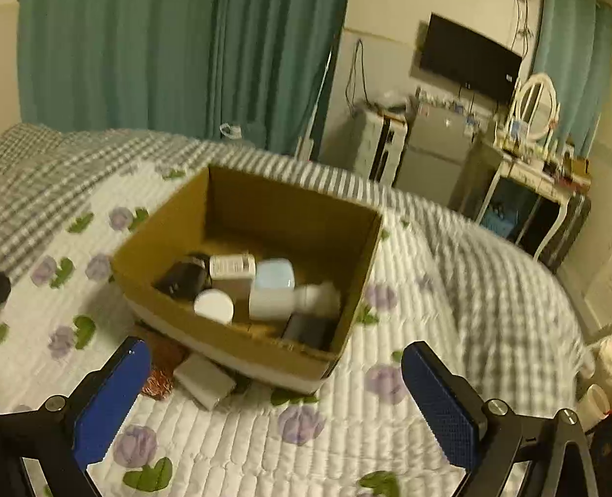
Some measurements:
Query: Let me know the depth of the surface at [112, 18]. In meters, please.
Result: 0.841 meters
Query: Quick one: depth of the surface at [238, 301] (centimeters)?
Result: 33.8 centimeters
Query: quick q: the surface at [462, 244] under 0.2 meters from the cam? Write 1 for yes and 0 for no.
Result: 0
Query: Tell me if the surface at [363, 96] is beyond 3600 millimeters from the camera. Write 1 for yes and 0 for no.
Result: 0
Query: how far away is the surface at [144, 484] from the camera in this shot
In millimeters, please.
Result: 172 millimeters
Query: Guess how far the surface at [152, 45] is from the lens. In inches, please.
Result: 46.7 inches
